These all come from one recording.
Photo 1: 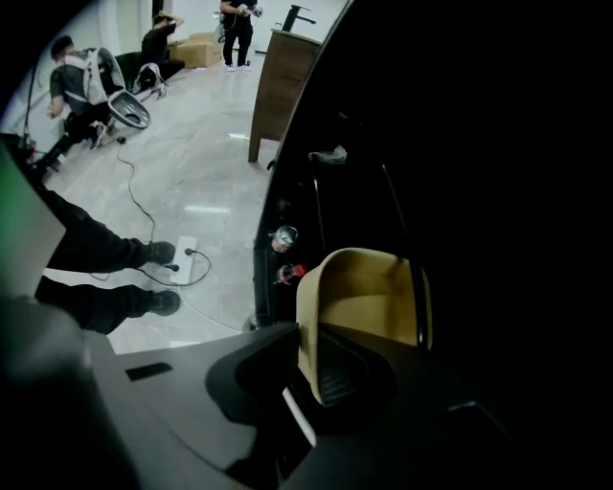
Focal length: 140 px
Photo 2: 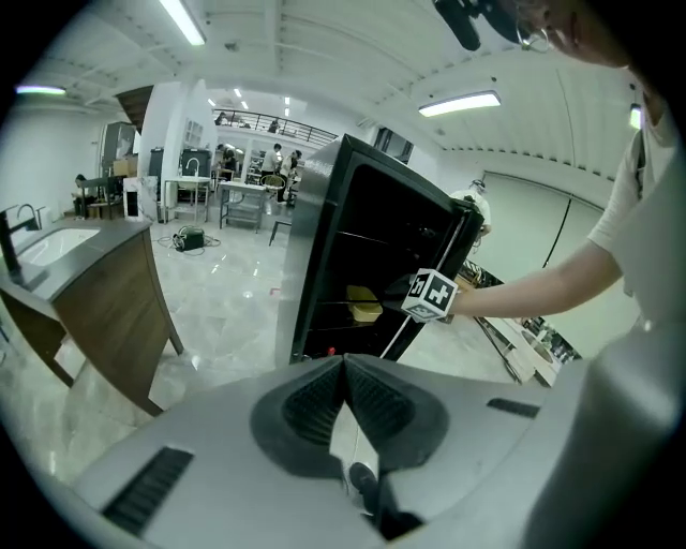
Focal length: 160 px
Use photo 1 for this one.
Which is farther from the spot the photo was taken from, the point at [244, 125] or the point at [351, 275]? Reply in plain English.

Between the point at [244, 125] and the point at [351, 275], the more distant from the lens is the point at [244, 125].

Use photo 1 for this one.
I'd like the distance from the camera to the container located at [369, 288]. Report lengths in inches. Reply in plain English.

The distance between the camera and the container located at [369, 288] comes out to 5.3 in.

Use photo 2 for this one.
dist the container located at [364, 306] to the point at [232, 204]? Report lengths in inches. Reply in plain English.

Going straight from the container located at [364, 306] to the point at [232, 204] covers 116.6 in.

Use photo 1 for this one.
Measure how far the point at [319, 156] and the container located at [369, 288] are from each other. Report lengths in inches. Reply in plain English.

As the crow flies, the point at [319, 156] to the container located at [369, 288] is 7.5 in.

